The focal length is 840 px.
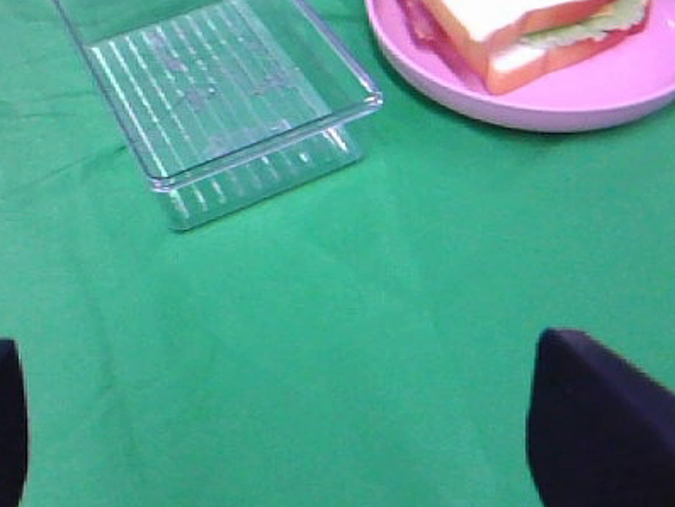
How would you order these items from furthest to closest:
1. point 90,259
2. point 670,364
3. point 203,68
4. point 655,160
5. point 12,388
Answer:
point 203,68 → point 655,160 → point 90,259 → point 670,364 → point 12,388

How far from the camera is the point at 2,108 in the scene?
1.630 feet

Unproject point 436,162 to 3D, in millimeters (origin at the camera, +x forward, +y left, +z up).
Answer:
(474, -55, 51)

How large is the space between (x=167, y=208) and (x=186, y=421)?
0.401 feet

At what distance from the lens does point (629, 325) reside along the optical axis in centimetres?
41.7

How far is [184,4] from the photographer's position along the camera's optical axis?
54.7cm

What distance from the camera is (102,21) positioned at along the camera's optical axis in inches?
20.83

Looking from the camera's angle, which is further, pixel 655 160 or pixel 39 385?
pixel 655 160

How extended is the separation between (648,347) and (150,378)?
232 millimetres

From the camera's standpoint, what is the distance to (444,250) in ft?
1.44

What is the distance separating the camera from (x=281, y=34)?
1.753 feet

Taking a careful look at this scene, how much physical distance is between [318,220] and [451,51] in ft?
0.48

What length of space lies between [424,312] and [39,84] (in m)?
0.28

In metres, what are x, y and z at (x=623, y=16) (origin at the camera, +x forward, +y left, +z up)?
(0.508, -0.171, 0.143)

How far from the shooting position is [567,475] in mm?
114

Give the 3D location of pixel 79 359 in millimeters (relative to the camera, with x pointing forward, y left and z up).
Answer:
(400, 123, -51)

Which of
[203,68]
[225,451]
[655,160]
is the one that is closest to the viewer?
[225,451]

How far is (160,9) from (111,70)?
0.194 feet

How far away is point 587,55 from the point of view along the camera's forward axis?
1.683 ft

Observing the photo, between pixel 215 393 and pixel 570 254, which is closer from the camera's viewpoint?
pixel 215 393

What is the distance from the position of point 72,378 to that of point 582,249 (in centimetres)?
26.1

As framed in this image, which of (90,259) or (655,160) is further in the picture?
(655,160)

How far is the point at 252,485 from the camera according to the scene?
36.9cm
